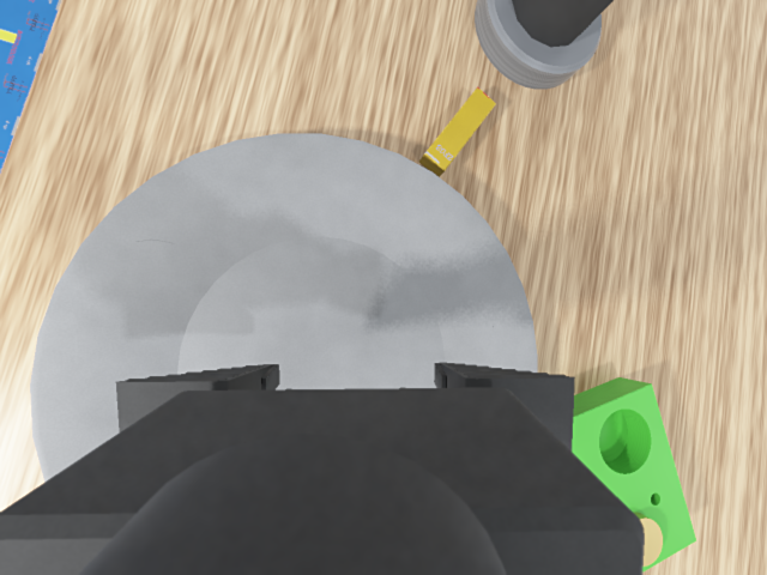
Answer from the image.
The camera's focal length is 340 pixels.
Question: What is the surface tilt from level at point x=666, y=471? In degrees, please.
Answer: about 0°

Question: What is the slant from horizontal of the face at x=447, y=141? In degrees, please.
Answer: about 0°

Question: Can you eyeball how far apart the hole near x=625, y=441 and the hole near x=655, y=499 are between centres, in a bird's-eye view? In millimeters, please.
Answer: about 43 mm

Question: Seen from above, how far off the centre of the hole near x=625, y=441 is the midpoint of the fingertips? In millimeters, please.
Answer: about 182 mm

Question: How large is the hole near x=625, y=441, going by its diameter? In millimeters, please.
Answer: about 40 mm

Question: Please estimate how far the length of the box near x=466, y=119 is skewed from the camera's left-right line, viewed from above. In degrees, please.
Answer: about 53°

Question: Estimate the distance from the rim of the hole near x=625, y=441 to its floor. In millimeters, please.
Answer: about 16 mm

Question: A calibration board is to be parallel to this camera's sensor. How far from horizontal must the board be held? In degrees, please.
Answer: about 13°

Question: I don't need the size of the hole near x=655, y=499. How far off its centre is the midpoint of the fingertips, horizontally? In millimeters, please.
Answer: about 214 mm

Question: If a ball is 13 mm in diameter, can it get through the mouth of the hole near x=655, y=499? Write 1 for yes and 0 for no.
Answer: 0

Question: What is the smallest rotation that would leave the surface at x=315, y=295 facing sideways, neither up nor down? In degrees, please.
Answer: about 90°

